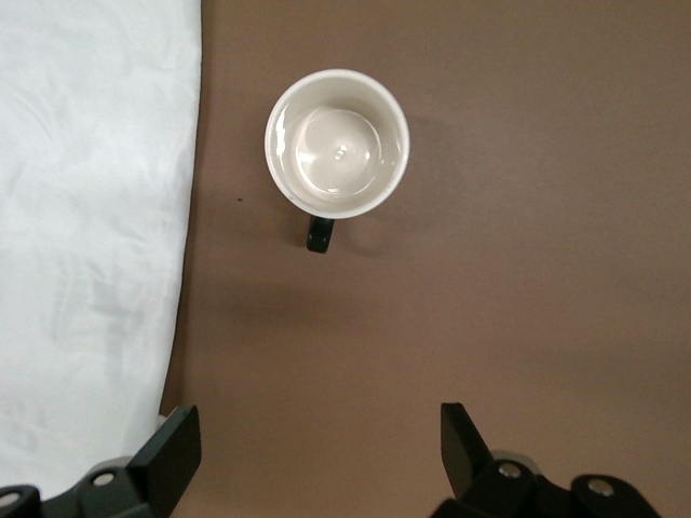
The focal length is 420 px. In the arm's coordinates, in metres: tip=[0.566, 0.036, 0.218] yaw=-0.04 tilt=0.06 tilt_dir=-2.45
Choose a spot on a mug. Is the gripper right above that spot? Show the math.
Mug: at (338, 142)
Spot straight below the gripper: (344, 289)
Gap right in the image ~ -0.004 m
Gap up in the image ~ 0.127 m
Image right, in the arm's axes = (cos(yaw), sin(yaw)) = (cos(-0.04), sin(-0.04)) = (0.999, -0.040)
Image up, in the arm's axes = (-sin(yaw), cos(yaw)) = (0.040, 0.999)
Move = gap right * image right + gap up * image up = -0.004 * (0.999, -0.040) + 0.127 * (0.040, 0.999) = (0.001, 0.127) m
Goal = tip + move = (0.566, 0.036) + (0.001, 0.127) = (0.567, 0.163) m
Distance to move = sqrt(0.001**2 + 0.127**2) = 0.127 m
Lined up (within 0.02 m)? 0.127 >= 0.02, so no
